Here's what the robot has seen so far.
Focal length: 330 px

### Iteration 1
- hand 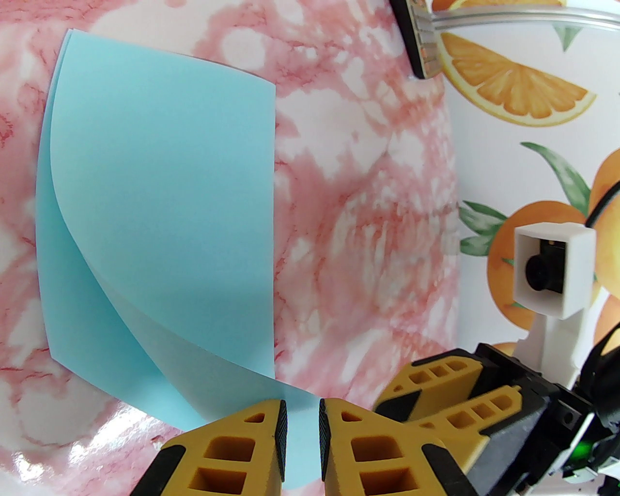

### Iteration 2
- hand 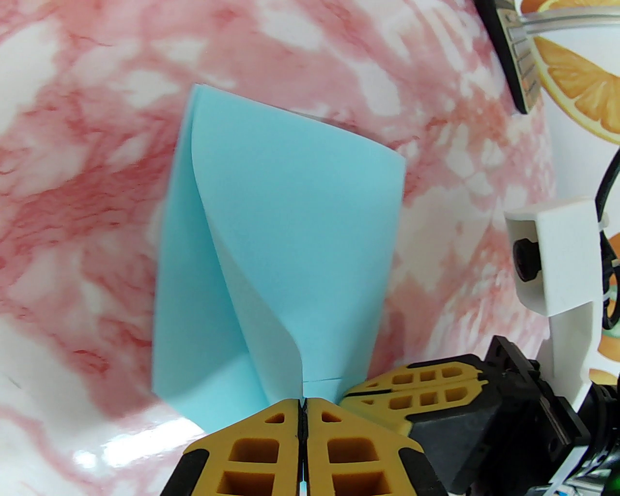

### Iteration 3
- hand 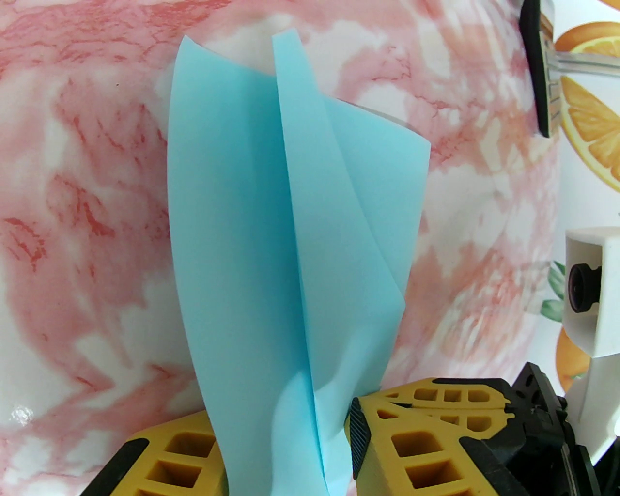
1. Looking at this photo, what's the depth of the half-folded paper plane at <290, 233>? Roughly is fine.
about 9 cm
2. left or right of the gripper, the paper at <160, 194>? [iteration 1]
left
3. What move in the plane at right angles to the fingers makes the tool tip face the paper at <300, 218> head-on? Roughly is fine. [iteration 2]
right 1 cm and up 4 cm
